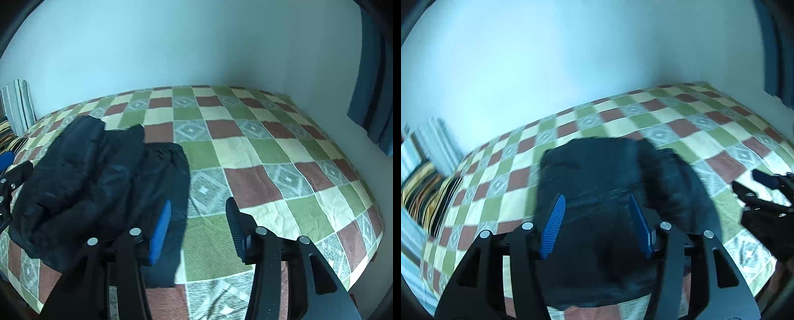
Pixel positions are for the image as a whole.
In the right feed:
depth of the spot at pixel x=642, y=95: 73.9 cm
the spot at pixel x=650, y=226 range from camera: 7.4 cm
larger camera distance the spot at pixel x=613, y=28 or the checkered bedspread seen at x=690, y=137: the spot at pixel x=613, y=28
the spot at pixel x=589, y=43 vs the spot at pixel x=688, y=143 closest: the spot at pixel x=688, y=143
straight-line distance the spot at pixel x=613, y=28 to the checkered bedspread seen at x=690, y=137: 71.0 cm
